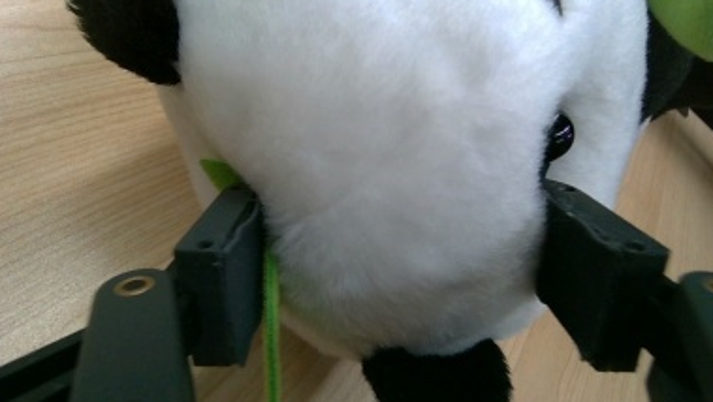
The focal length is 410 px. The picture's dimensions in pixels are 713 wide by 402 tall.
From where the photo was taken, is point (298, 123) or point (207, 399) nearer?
point (298, 123)

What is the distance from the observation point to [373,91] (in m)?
0.07

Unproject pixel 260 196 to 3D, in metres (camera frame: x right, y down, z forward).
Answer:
(-0.020, -0.001, 0.084)

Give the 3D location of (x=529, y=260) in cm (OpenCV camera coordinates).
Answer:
(3.5, 1.2, 8.3)

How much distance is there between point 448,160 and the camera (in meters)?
0.07

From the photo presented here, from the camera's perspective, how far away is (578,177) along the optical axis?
92 mm

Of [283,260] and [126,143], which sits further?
[126,143]

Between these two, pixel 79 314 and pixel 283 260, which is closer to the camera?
pixel 283 260

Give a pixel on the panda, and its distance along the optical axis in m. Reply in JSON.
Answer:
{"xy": [390, 143], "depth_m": 0.072}

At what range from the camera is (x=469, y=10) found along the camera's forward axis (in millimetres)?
73

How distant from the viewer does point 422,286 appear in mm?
80

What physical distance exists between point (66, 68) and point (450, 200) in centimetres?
14.0

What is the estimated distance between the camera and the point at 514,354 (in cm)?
16.7

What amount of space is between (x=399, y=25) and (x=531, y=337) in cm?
15.2

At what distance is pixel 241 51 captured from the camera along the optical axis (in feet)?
0.26

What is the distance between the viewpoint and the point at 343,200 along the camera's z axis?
77 millimetres

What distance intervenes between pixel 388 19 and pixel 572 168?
0.172 feet
